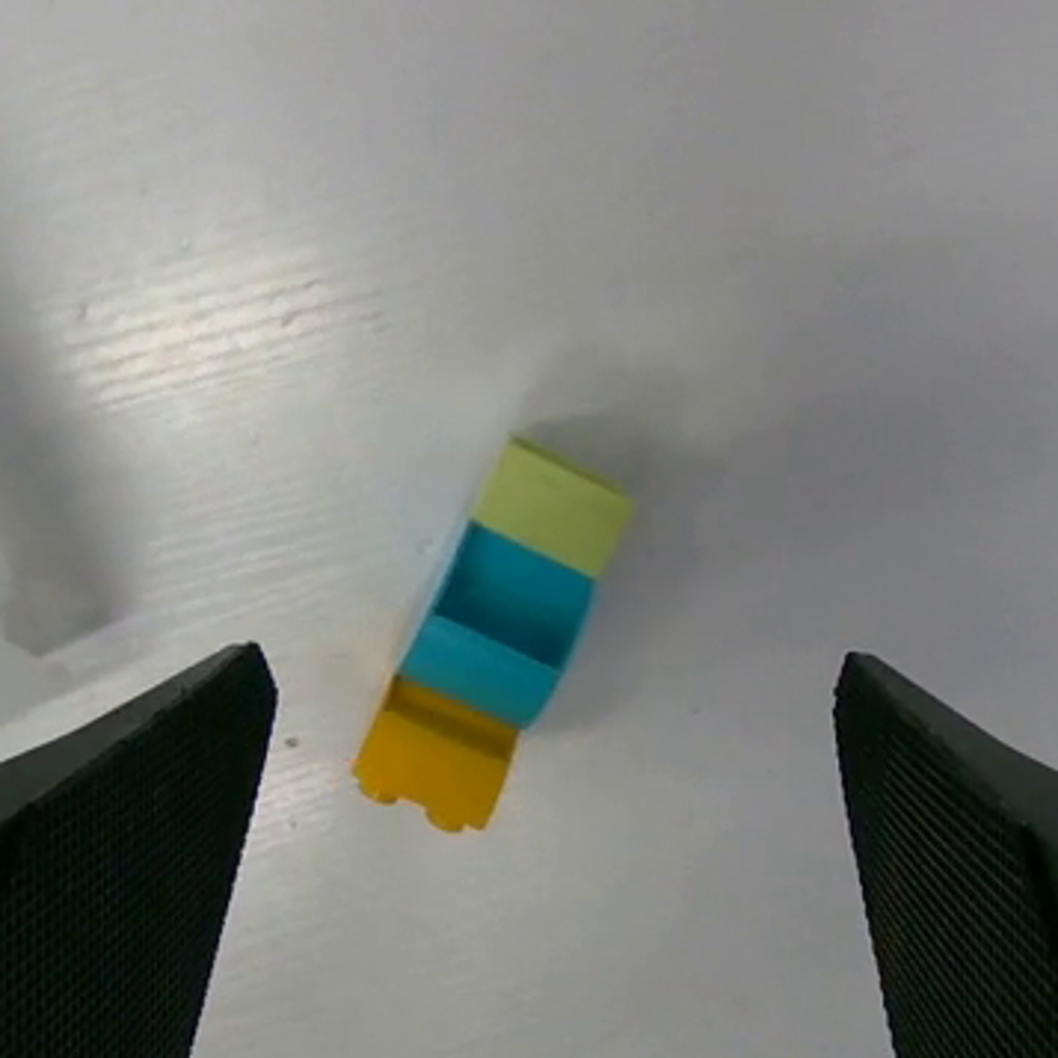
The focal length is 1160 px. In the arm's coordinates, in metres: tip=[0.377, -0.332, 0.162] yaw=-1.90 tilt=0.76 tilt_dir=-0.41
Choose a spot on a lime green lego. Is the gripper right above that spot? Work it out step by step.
Lime green lego: at (543, 505)
Going straight down, the gripper lands at: (533, 547)
Error right in the picture ≈ 0.002 m
Error up in the picture ≈ 0.009 m
Picture right, in the arm's axes = (cos(yaw), sin(yaw)) = (cos(-1.90), sin(-1.90)) = (-0.323, -0.946)
Picture up, in the arm's axes = (-sin(yaw), cos(yaw)) = (0.946, -0.323)
Move = error right × picture right + error up × picture up = 0.002 × (-0.323, -0.946) + 0.009 × (0.946, -0.323) = (0.008, -0.005) m
New position = tip + move = (0.377, -0.332) + (0.008, -0.005) = (0.385, -0.337) m
Distance to move = √(0.008² + (-0.005)²) = 0.009 m
Lined up (within 0.02 m)? 0.009 < 0.02, so yes
